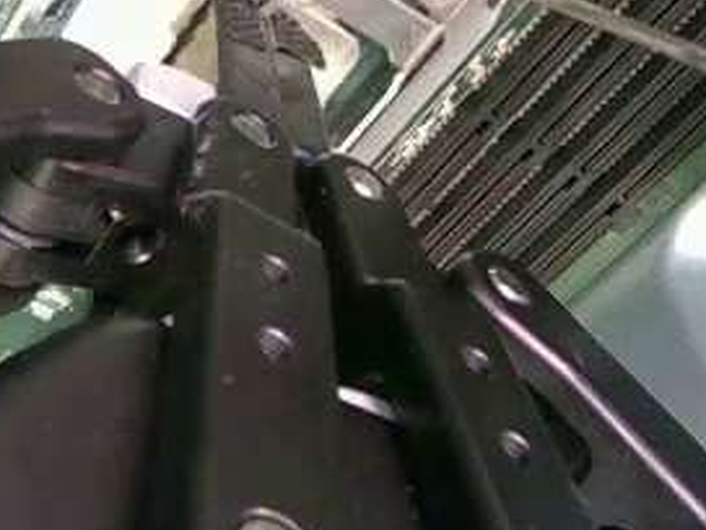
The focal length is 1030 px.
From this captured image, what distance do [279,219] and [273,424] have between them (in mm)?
34

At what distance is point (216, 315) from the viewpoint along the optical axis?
8.2cm

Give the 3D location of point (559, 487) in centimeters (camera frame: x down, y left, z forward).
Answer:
(1.7, -1.6, 8.9)

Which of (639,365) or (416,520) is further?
(639,365)

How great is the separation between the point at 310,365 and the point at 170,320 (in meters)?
0.013

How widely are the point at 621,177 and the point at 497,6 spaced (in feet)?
0.145

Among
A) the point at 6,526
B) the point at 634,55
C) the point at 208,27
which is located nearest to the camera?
the point at 6,526

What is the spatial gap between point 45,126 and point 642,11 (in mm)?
111

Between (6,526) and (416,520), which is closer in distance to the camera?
(6,526)

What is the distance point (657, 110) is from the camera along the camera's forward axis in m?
0.186

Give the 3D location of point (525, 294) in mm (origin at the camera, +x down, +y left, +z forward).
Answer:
(3, -19, 123)

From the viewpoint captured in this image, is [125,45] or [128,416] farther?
[125,45]

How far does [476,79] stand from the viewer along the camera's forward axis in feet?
0.593

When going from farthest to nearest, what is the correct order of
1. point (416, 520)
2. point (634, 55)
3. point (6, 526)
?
point (634, 55) → point (416, 520) → point (6, 526)

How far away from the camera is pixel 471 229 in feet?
0.652

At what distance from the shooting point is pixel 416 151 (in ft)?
0.615

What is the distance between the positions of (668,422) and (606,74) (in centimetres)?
8.0

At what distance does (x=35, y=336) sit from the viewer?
0.682 ft

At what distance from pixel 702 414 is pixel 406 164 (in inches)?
2.44

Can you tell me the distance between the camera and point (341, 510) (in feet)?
0.238

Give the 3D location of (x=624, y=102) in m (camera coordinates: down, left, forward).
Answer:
(-0.028, -0.046, 0.184)

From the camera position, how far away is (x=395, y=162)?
0.617 ft

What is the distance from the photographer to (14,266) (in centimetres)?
10.5
